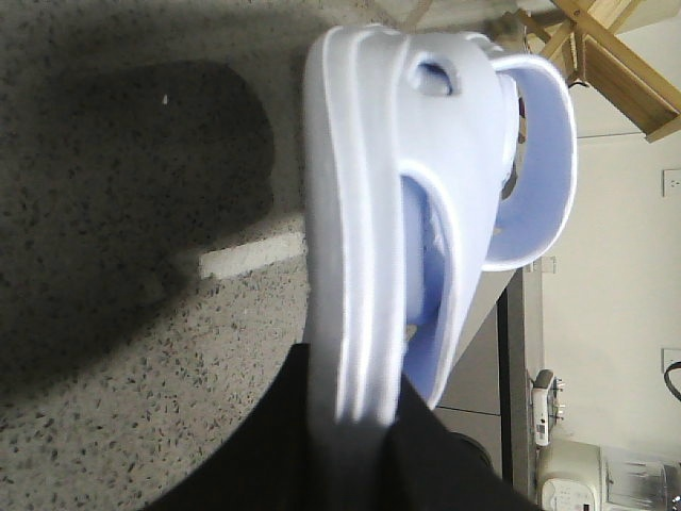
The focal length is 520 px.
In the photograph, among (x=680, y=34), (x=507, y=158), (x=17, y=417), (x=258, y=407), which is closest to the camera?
(x=258, y=407)

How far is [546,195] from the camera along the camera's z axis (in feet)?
0.675

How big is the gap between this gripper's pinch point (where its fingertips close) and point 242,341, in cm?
13.4

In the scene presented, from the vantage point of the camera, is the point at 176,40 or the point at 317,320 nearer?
the point at 317,320

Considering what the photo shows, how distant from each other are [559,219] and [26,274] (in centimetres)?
18.1

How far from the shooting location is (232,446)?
7.4cm

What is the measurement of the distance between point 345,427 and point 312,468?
0.011 m

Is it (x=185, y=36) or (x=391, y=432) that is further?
(x=185, y=36)

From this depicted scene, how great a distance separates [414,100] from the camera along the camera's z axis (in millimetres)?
101

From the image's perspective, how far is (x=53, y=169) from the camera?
0.512 ft

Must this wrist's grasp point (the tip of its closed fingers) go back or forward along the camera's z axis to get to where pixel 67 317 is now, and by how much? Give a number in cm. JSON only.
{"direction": "forward", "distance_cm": 4.4}

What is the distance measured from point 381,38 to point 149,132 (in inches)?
4.63

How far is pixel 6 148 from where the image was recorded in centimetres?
14.3

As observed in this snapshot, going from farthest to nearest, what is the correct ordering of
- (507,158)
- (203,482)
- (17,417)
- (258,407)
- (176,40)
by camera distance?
1. (176,40)
2. (507,158)
3. (17,417)
4. (258,407)
5. (203,482)

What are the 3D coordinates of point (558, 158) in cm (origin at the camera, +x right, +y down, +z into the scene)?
(8.2, -2.9, 19.9)

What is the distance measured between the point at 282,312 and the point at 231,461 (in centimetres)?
20.6

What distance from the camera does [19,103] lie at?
0.146 metres

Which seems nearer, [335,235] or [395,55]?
[335,235]

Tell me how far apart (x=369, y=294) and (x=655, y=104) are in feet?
2.809

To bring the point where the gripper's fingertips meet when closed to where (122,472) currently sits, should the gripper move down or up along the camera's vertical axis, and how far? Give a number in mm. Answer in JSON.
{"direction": "down", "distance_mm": 48}

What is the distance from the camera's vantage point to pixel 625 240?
1.815 m

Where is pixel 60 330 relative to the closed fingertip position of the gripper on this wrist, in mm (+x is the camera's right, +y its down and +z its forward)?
(-83, -4, 41)

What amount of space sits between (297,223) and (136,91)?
12.3cm

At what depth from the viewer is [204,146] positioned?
218 millimetres

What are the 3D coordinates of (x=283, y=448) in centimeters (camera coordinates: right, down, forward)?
(-0.8, 3.0, 7.4)

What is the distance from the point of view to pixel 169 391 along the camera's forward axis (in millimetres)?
200

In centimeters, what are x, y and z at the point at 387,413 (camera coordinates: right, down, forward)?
(0.7, 2.8, 8.3)
